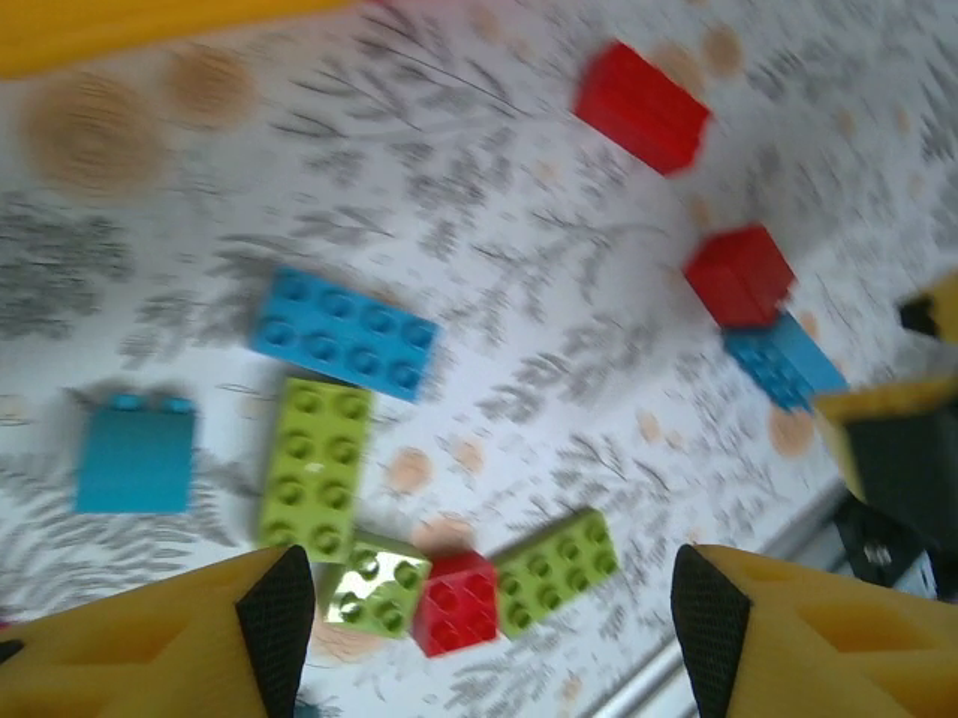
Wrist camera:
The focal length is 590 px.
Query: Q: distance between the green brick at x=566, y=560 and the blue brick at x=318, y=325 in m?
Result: ~0.149m
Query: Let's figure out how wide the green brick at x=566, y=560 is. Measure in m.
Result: ~0.033m
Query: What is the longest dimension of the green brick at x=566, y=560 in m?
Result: ~0.061m
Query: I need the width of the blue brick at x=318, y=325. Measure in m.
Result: ~0.031m
